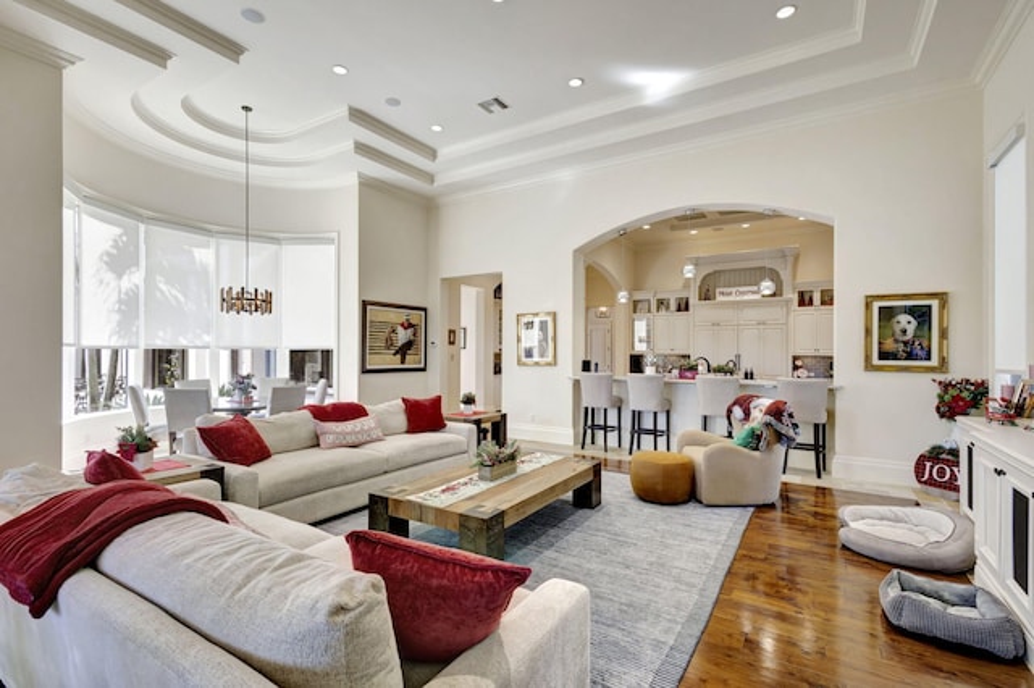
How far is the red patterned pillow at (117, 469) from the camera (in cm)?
225.4
